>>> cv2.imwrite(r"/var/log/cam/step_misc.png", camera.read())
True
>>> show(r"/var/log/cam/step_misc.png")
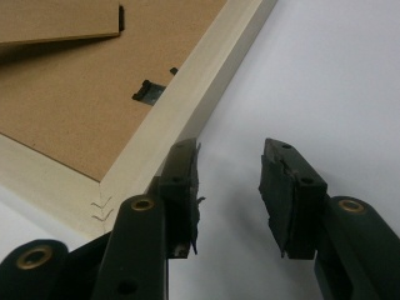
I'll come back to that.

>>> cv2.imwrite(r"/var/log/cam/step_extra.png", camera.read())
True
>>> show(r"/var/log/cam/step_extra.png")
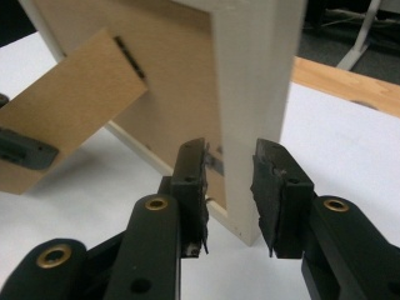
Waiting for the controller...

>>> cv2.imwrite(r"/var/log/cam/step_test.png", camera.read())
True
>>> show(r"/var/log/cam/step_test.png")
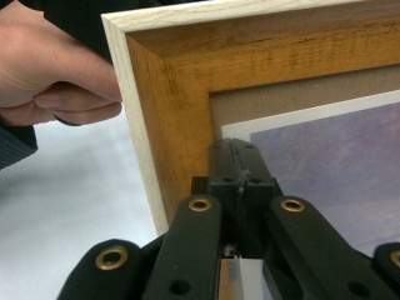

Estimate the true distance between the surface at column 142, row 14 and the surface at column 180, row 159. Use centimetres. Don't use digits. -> Six centimetres
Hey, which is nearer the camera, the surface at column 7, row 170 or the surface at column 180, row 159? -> The surface at column 180, row 159
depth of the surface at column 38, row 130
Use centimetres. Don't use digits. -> Thirty-one centimetres
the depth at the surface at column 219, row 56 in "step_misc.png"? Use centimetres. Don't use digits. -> Fifteen centimetres
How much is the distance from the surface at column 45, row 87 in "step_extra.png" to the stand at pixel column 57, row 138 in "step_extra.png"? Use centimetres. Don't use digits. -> Four centimetres
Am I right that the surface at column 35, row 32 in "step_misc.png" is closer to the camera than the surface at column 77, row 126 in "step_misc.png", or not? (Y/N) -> N
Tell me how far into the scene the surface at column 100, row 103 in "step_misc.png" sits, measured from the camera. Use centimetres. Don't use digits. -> Sixteen centimetres
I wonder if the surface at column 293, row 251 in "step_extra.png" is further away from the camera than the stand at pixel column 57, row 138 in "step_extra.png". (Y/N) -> N
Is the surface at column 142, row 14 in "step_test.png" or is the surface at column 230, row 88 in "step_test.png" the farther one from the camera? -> The surface at column 230, row 88 in "step_test.png"
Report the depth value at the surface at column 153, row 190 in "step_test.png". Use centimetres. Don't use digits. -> Eleven centimetres
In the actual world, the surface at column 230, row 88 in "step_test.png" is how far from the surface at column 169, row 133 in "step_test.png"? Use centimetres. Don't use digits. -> Four centimetres
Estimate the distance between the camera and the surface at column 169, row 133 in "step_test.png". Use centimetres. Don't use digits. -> Ten centimetres
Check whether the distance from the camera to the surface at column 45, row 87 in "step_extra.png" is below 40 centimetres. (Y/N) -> Y
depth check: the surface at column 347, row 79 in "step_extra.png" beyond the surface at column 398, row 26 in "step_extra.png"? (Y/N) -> N
